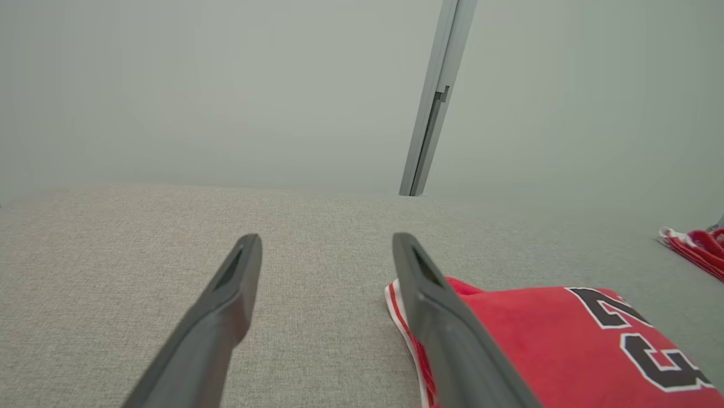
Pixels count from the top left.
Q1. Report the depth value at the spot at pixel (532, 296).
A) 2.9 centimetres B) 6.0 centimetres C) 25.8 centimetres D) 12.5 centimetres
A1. C

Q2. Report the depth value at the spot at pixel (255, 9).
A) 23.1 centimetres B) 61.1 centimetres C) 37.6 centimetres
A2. B

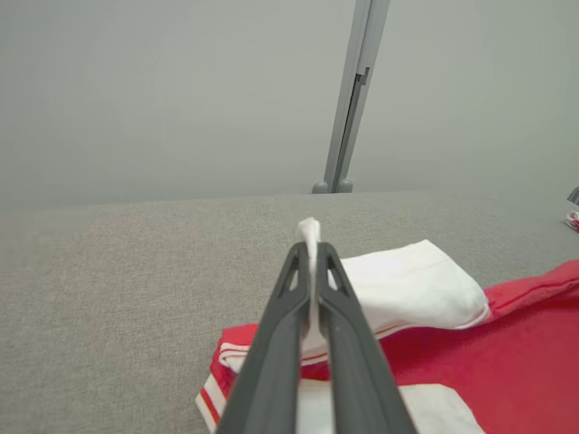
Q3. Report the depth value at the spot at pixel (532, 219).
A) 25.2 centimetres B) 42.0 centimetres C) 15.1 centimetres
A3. B

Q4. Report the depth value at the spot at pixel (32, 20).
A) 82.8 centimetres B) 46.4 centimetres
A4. B

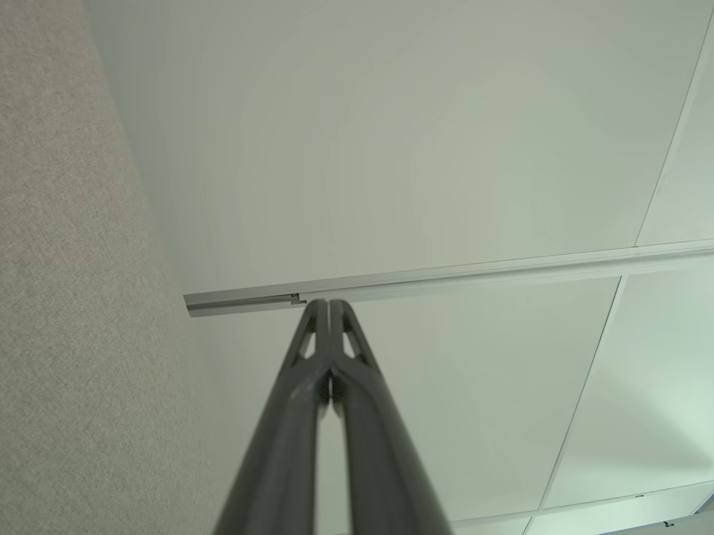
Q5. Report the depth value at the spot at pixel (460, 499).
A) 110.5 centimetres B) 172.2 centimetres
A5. A

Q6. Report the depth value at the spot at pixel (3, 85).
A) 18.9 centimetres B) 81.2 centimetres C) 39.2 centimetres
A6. A

